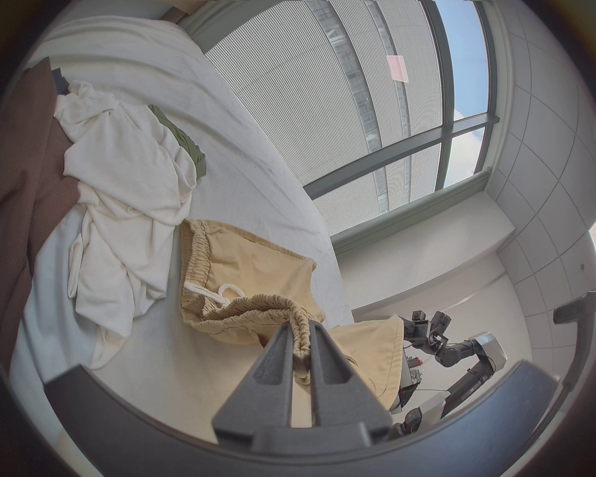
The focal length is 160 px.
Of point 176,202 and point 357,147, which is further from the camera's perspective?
point 357,147

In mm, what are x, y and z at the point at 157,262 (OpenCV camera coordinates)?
(-157, 26, 144)

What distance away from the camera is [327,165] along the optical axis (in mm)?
1370

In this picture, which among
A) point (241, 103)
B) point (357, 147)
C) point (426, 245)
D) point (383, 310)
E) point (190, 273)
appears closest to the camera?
point (190, 273)

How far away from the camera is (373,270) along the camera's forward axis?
6.329ft

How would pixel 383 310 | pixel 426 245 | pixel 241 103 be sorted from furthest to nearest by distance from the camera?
pixel 383 310
pixel 426 245
pixel 241 103

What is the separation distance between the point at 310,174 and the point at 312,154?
19.9 cm

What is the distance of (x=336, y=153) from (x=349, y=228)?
917 millimetres

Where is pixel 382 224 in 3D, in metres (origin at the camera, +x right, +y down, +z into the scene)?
(1.021, -0.167, 1.791)

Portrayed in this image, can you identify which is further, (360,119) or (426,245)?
(426,245)

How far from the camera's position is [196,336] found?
16.9 centimetres

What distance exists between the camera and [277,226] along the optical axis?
0.52 m

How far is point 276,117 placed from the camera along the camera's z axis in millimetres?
948

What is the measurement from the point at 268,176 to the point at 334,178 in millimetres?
952

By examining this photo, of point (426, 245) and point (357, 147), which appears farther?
point (426, 245)

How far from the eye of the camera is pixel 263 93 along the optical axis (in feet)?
2.61

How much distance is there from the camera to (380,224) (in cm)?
176.9

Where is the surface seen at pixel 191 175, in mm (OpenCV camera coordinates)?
(-163, -98, 209)

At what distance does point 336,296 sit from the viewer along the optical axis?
0.86 metres

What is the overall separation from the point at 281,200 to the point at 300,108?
2.604ft

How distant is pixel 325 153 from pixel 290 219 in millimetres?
918

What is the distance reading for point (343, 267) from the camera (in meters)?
2.12

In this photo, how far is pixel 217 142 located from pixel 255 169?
0.598 ft
